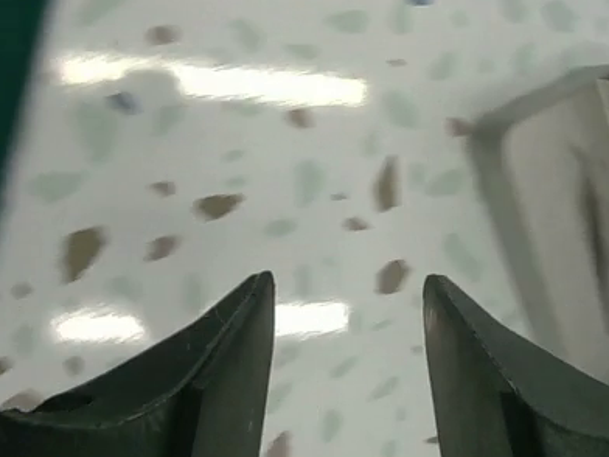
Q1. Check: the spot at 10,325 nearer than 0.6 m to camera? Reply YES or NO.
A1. YES

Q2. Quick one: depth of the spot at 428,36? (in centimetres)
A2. Around 27.8 cm.

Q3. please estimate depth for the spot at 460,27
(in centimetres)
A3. Around 28.1 cm.

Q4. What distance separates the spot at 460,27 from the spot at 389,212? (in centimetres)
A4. 9.4 cm

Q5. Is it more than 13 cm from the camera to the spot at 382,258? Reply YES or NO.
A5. YES

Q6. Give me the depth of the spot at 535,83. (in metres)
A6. About 0.297 m.

